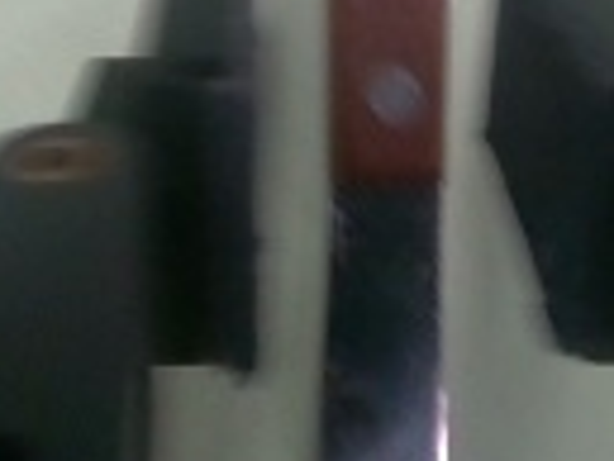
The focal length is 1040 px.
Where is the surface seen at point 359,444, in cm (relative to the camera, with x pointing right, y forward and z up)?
(0.6, 11.2, -2.2)

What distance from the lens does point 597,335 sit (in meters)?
0.087

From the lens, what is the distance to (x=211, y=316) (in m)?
0.088

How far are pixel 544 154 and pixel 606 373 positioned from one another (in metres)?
0.043

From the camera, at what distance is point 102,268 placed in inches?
2.68

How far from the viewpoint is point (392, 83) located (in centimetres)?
10.9

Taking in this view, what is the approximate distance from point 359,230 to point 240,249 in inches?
1.08

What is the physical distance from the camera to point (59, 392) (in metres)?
0.059

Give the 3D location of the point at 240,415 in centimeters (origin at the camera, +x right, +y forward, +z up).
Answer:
(-0.7, 11.2, -1.9)

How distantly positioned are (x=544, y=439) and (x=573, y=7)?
0.057m

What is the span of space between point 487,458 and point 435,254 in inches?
1.02

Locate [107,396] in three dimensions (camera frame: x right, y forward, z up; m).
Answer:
(-0.011, 0.059, -0.009)

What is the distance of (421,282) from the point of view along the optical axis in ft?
0.367

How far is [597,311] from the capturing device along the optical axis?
0.086 metres

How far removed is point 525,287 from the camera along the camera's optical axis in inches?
4.55

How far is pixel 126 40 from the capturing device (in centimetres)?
11.8

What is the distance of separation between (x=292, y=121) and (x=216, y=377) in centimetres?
2.8
